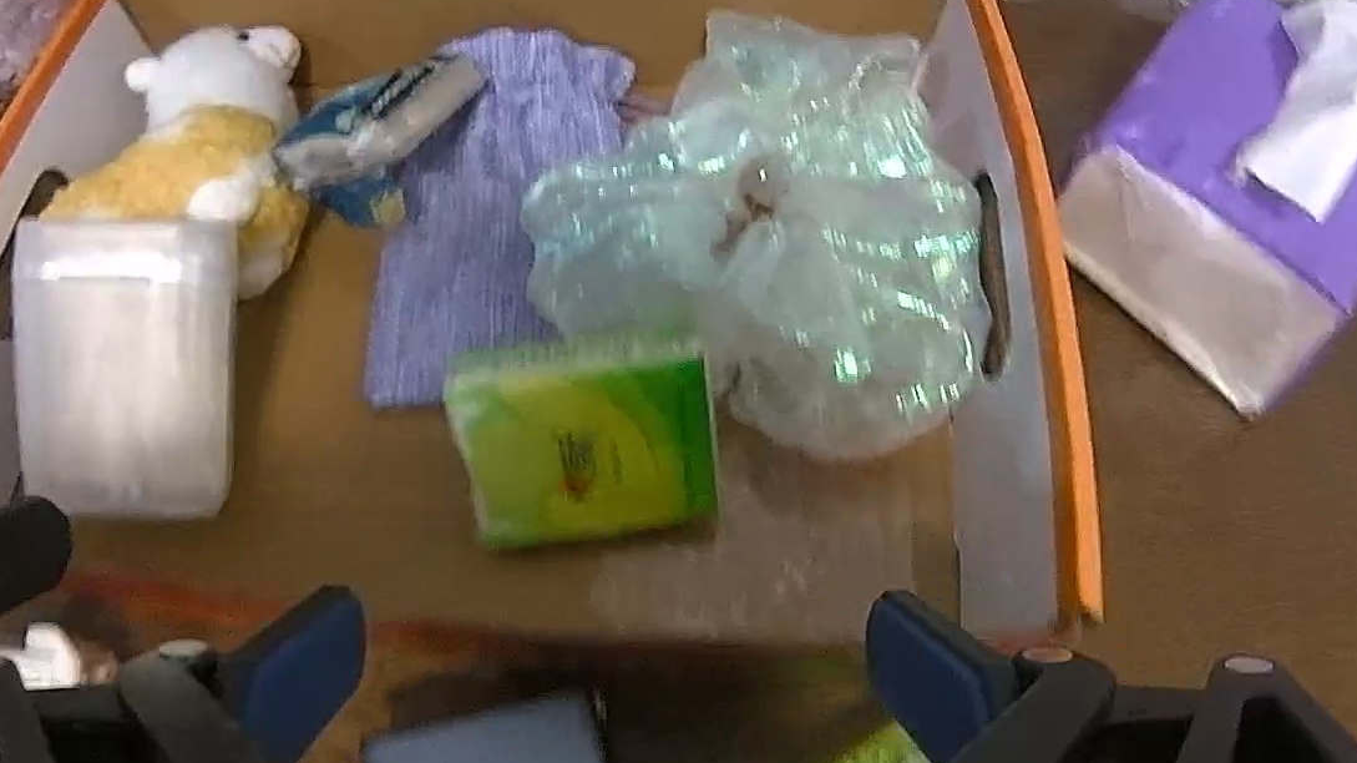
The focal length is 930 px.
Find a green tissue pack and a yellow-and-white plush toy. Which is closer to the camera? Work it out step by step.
Green tissue pack: pixel (580, 438), depth: about 23.5 cm
Yellow-and-white plush toy: pixel (219, 89), depth: about 29.4 cm
Depths: 23.5 < 29.4
Closer: green tissue pack
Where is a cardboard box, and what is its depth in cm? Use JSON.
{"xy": [352, 494], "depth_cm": 26.9}
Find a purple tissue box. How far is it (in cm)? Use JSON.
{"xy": [1210, 257], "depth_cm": 23.7}
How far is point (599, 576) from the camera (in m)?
0.254
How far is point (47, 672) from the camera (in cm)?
21.6
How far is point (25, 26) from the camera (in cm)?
34.7
